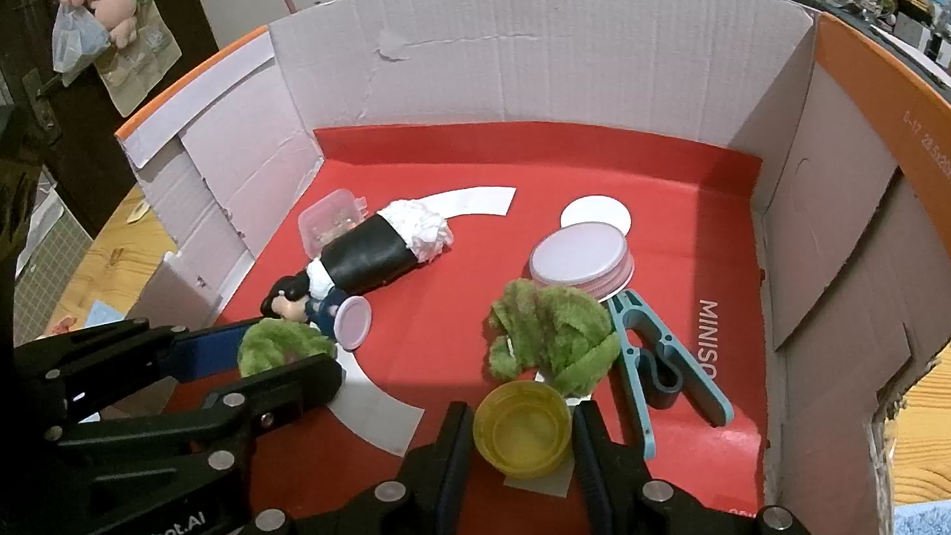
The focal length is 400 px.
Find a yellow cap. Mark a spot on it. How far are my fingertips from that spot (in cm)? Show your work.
Where the fingertips would meet: pixel (523, 423), depth ~ 12.9 cm
Yellow cap: pixel (523, 428), depth ~ 11.8 cm
Forward = object depth - fingertip depth = 11.8 - 12.9 = -1.1 cm
Right of the fingertips ~ 0.0 cm
Down from the fingertips ~ -0.1 cm
Straight-line distance = sqrt(forward**2 + right**2 + down**2) = sqrt((-1.1)**2 + 0.0**2 + (-0.1)**2) = 1.1 cm
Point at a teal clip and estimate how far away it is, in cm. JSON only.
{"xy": [662, 353], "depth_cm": 12.3}
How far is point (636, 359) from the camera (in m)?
0.123
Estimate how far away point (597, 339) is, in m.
0.122
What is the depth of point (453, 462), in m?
0.088
